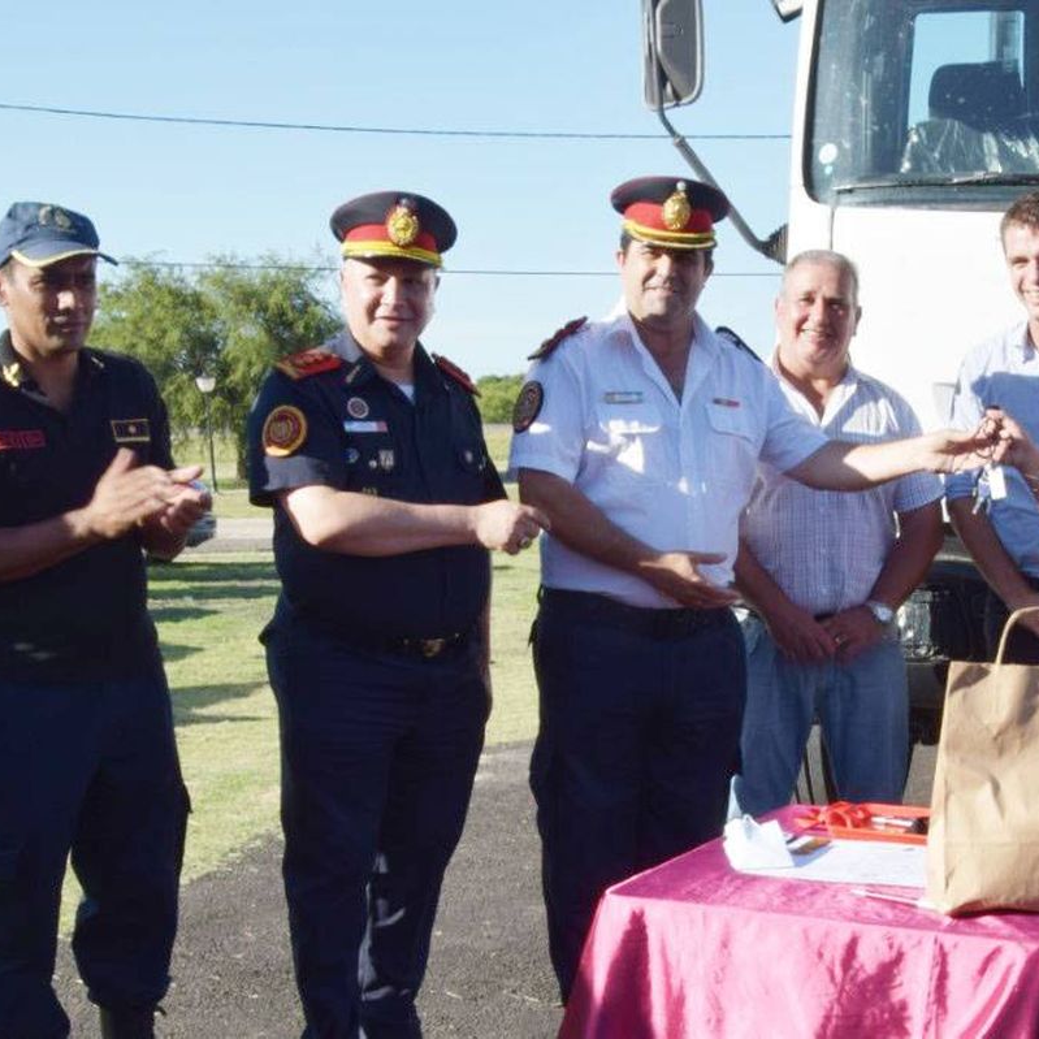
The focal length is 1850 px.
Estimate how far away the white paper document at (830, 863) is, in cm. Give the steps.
Edge pixels: (737, 862), (926, 875)
Physical size ~ 30.9 cm
Size in pixels = sqrt((926 - 737)**2 + (875 - 862)**2) = 189 px
Distance = focal length * physical size / size in pixels = 1850 * 30.9 / 189 = 302.5 cm
